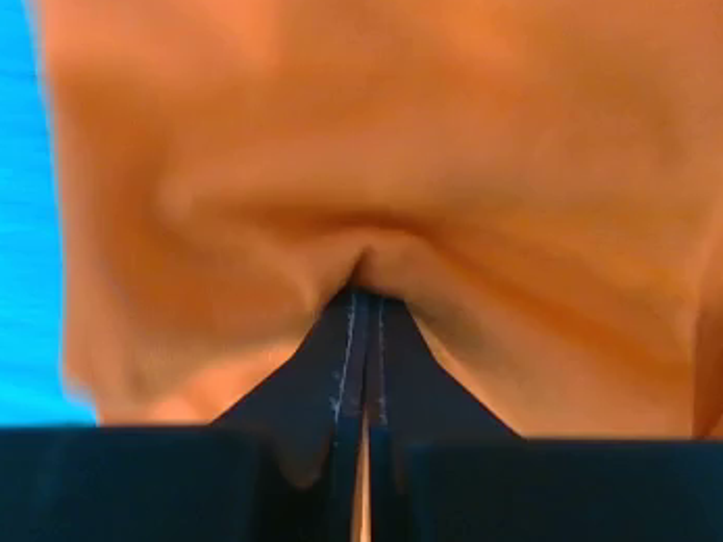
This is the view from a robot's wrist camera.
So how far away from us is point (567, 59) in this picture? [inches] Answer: 5.0
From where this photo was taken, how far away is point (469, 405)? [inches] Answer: 3.7
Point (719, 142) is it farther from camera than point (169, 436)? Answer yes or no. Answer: Yes.
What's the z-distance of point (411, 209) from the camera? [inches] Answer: 5.5
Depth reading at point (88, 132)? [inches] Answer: 5.6
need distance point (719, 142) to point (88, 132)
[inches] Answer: 4.1
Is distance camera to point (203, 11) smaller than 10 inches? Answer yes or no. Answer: Yes.
